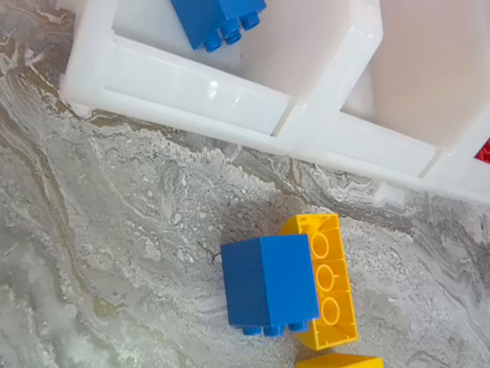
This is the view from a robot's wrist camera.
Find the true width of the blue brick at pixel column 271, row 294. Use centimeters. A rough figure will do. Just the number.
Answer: 4
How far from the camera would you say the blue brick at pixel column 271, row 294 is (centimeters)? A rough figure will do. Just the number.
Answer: 20
